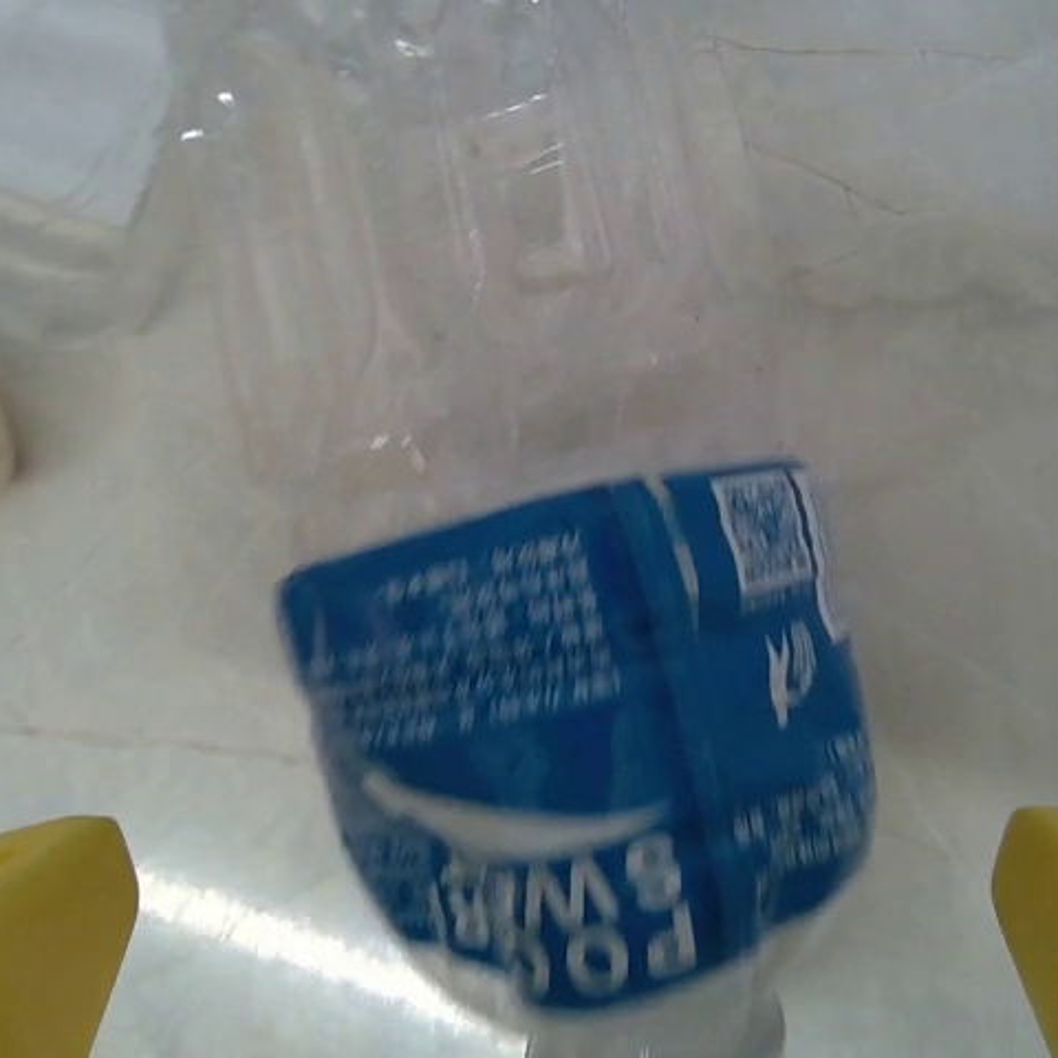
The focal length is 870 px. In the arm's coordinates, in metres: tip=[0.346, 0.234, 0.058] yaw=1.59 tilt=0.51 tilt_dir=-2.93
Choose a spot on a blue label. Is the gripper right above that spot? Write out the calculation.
Blue label: pixel (585, 695)
Where the gripper would land: (561, 858)
Gap right in the image ≈ 0.004 m
Gap up in the image ≈ 0.020 m
Image right, in the arm's axes = (cos(yaw), sin(yaw)) = (cos(1.59), sin(1.59)) = (-0.019, 1.000)
Image up, in the arm's axes = (-sin(yaw), cos(yaw)) = (-1.000, -0.019)
Move = gap right × image right + gap up × image up = 0.004 × (-0.019, 1.000) + 0.020 × (-1.000, -0.019) = (-0.020, 0.004) m
New position = tip + move = (0.346, 0.234) + (-0.020, 0.004) = (0.326, 0.238) m
Distance to move = √((-0.020)² + 0.004²) = 0.02040 m
Lined up (within 0.02 m)? 0.02040 ≥ 0.02, so no
